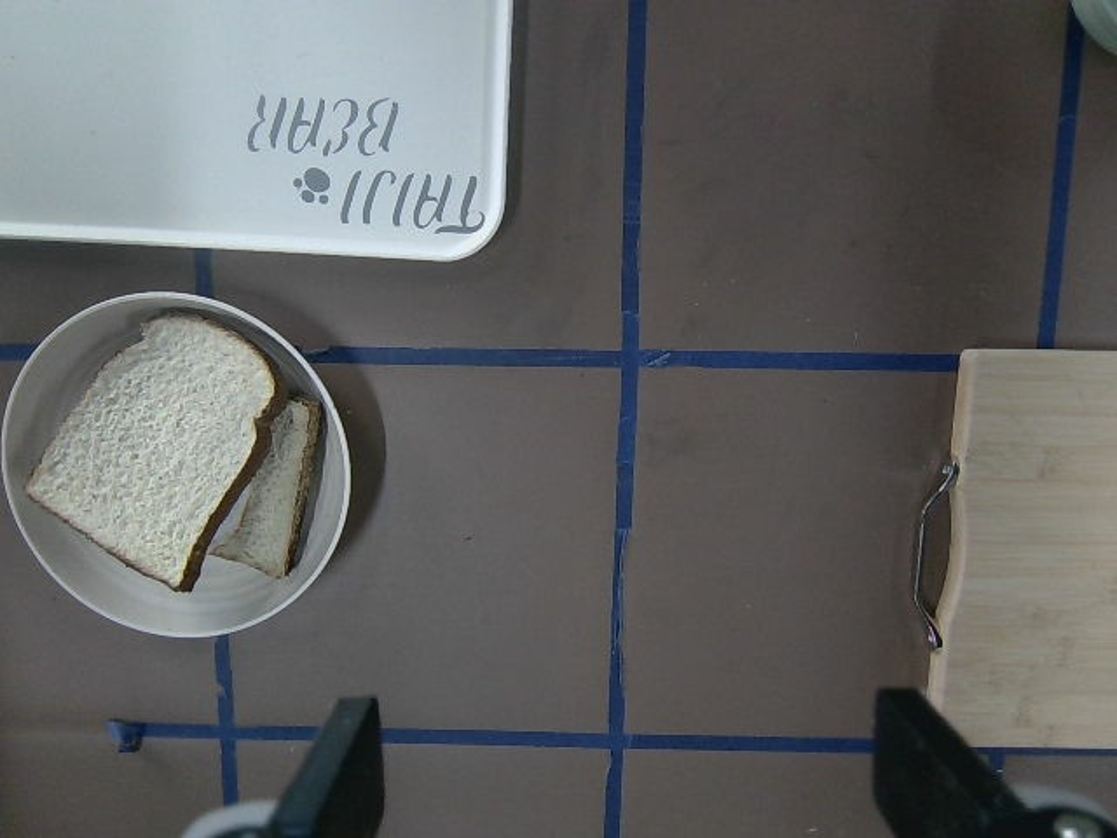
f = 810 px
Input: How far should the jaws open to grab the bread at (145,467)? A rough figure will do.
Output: ~11 centimetres.
